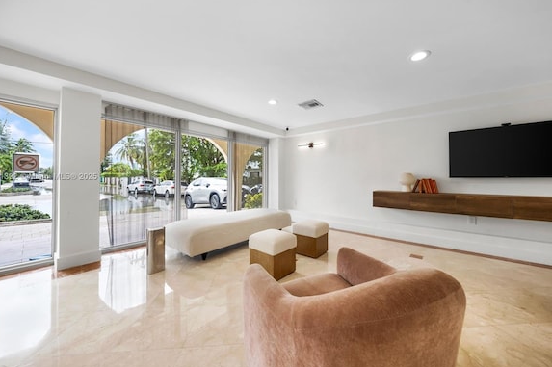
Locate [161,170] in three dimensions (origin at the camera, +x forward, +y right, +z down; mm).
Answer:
(4059, -2102, -262)

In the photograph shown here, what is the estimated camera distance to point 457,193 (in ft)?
11.6

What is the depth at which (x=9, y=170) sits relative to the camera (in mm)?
2821

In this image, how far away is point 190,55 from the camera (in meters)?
2.32

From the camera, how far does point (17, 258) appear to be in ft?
9.48

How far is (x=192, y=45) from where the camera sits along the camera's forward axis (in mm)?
2151

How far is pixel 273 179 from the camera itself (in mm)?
6133

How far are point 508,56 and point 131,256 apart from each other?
211 inches

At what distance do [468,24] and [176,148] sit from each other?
4.39 m

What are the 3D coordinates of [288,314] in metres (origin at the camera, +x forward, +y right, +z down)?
(0.85, 0.05, 0.50)

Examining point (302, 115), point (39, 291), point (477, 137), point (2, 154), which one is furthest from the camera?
point (302, 115)

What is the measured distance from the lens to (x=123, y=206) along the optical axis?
12.1ft

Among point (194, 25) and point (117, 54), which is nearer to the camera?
point (194, 25)

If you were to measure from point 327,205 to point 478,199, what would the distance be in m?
2.78

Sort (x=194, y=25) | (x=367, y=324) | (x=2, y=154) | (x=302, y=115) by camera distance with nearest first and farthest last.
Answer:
(x=367, y=324) < (x=194, y=25) < (x=2, y=154) < (x=302, y=115)

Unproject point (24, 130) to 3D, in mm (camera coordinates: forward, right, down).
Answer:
(2912, -3271, -701)

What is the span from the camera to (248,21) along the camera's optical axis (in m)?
1.80

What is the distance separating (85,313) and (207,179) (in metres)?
3.33

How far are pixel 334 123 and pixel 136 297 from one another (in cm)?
462

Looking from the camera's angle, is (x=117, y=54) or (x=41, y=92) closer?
(x=117, y=54)

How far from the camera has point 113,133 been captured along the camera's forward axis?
351 centimetres

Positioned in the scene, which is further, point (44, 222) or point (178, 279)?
point (44, 222)

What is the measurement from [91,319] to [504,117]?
5.61m
